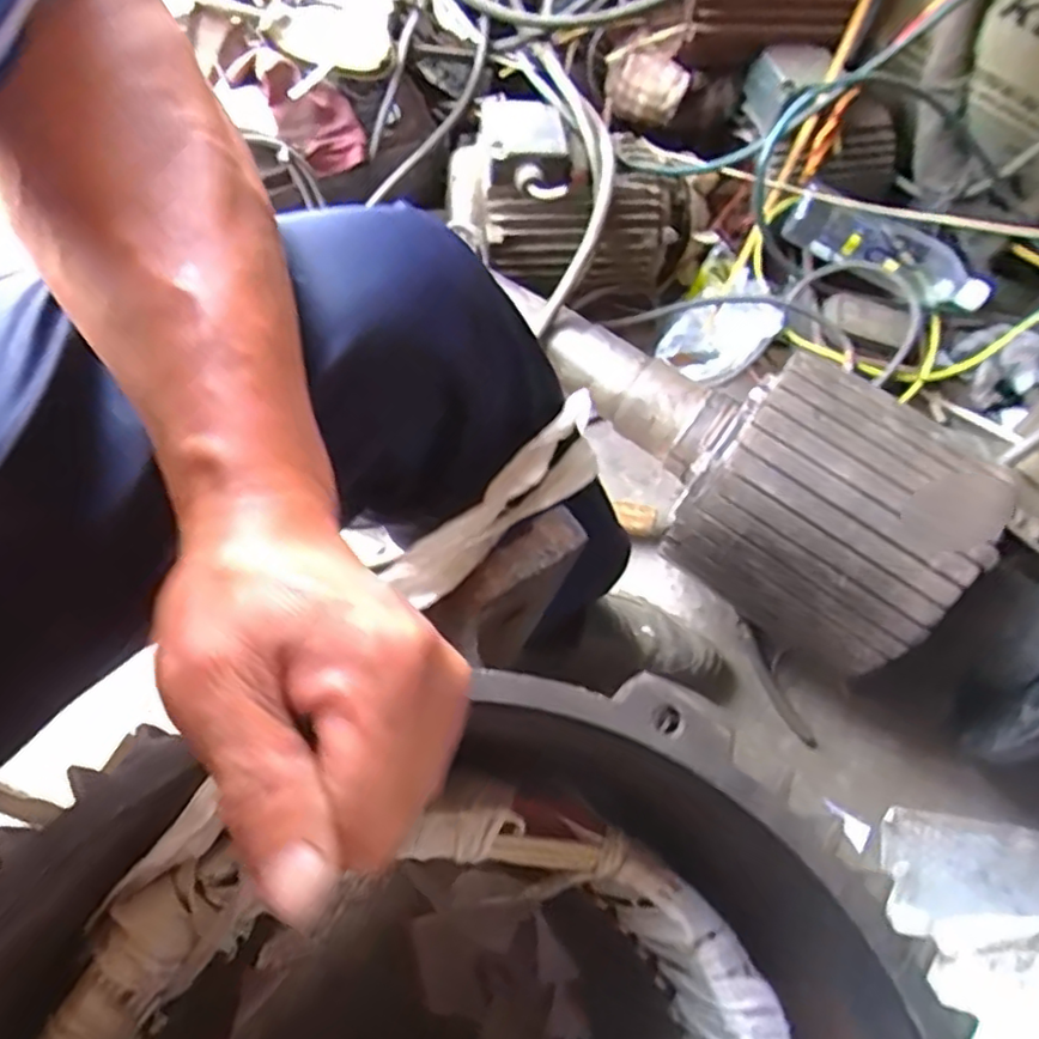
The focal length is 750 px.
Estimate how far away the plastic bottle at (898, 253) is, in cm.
86.3
